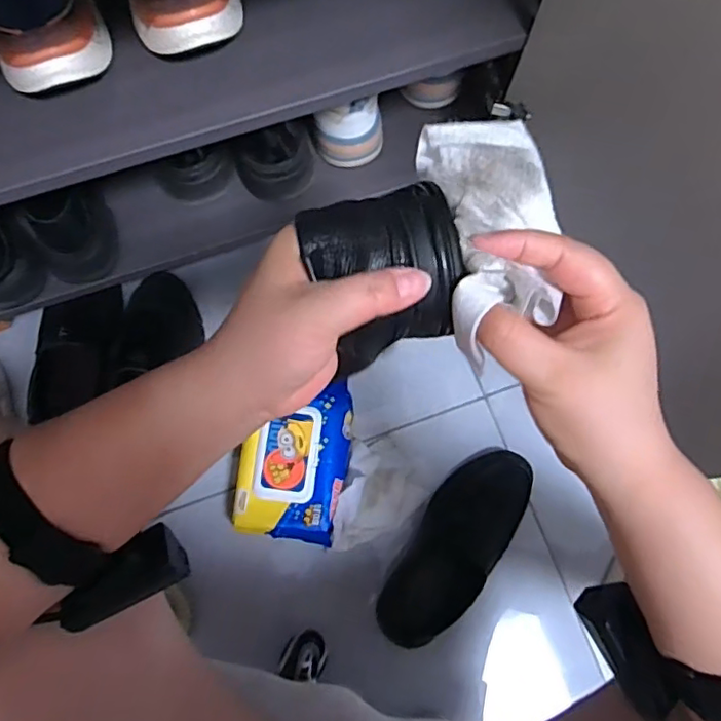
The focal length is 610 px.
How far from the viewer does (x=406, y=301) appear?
0.887 ft

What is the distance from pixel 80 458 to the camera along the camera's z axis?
287 mm

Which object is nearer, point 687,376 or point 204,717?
point 204,717

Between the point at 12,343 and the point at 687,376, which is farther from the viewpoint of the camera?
the point at 12,343

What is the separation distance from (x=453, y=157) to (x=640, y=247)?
0.377m

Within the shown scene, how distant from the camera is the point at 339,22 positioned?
55.6 cm

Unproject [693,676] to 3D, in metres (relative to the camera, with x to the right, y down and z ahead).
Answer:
(0.151, 0.143, 0.278)

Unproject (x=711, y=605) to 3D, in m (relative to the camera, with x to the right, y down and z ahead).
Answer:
(0.151, 0.105, 0.263)

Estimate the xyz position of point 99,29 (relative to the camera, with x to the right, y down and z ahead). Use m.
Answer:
(-0.221, -0.280, 0.517)

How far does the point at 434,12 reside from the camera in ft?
1.834

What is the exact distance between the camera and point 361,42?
55.0 cm

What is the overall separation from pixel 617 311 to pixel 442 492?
528mm

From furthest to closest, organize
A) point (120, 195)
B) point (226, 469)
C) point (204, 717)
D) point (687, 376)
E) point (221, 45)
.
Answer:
point (226, 469) → point (120, 195) → point (687, 376) → point (221, 45) → point (204, 717)

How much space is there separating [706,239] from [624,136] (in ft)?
0.400

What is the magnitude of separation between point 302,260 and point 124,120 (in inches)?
13.64

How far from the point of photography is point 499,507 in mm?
720

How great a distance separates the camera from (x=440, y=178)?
302 millimetres

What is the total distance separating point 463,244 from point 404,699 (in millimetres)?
613

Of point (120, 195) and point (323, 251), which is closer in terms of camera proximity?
point (323, 251)

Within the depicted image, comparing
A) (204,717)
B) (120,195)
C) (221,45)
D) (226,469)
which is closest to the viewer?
(204,717)

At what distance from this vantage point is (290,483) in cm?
70.8

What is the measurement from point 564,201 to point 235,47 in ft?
1.156

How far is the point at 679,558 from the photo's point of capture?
0.878ft
